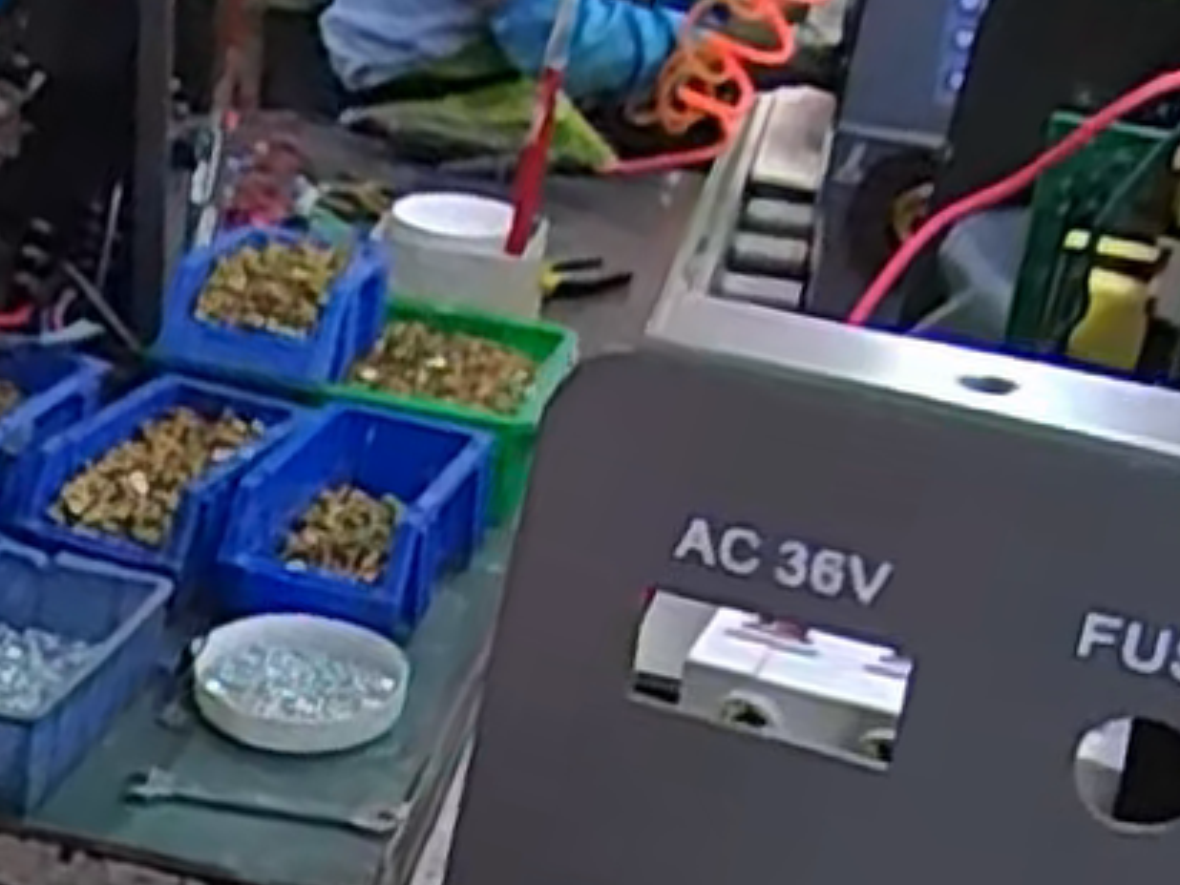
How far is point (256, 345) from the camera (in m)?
1.196
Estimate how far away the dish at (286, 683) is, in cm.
95.6
